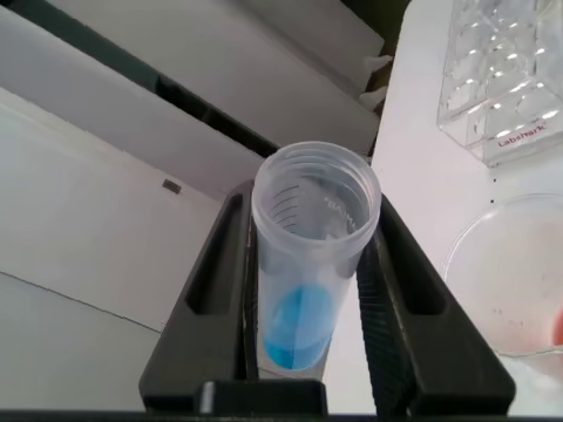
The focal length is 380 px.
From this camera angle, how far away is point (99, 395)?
0.951 meters

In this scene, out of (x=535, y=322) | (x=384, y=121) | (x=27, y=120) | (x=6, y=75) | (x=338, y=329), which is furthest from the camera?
(x=6, y=75)

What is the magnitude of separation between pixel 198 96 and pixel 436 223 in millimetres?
1321

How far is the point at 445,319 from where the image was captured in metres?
0.078

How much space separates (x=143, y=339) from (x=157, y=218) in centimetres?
36.3

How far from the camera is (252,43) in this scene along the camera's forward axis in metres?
1.589

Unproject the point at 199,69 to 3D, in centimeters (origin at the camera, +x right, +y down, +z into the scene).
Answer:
(-32.8, -56.7, 150.5)

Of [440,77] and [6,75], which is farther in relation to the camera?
[6,75]

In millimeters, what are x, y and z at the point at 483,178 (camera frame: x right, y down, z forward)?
(184, -30, 352)

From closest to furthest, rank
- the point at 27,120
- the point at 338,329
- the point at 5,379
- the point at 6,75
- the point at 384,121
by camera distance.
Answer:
the point at 338,329
the point at 384,121
the point at 27,120
the point at 5,379
the point at 6,75

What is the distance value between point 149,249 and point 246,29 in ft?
3.523

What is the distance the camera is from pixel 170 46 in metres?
1.453

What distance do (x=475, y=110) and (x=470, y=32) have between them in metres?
0.107

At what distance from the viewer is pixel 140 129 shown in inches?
42.10

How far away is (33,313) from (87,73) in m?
0.639

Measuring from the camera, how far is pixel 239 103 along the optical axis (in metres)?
1.580

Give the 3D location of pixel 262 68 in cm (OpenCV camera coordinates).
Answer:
(-8.4, -61.0, 161.6)

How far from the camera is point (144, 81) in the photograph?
4.829 ft

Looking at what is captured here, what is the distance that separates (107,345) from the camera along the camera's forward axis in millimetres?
987

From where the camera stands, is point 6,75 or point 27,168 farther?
point 6,75

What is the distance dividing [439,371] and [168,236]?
93.2 cm

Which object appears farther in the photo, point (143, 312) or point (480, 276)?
point (143, 312)

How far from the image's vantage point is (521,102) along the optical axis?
0.928 ft
